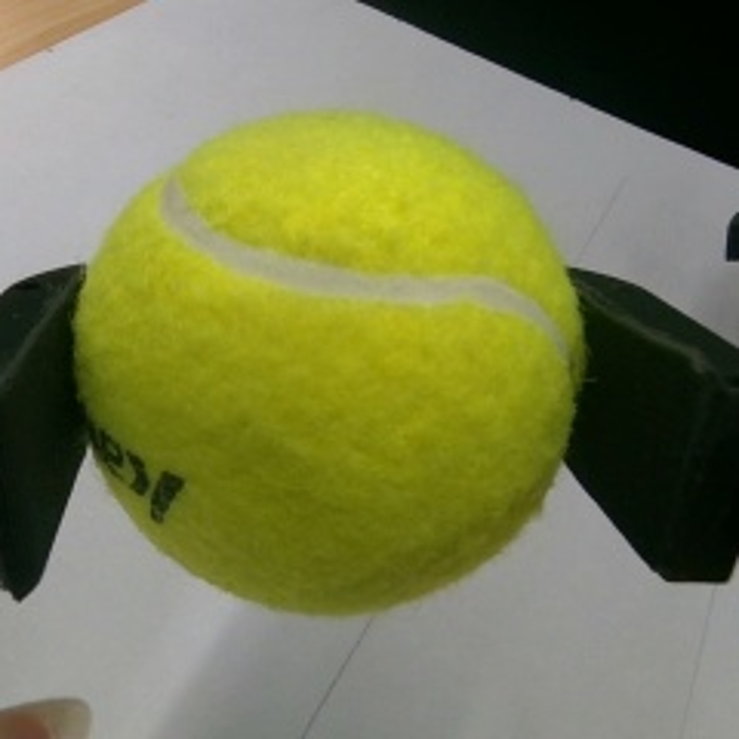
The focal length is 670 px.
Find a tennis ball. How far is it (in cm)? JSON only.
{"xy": [331, 324], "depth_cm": 7.3}
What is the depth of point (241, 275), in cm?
7.5
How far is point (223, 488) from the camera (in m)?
0.079
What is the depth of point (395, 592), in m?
0.083
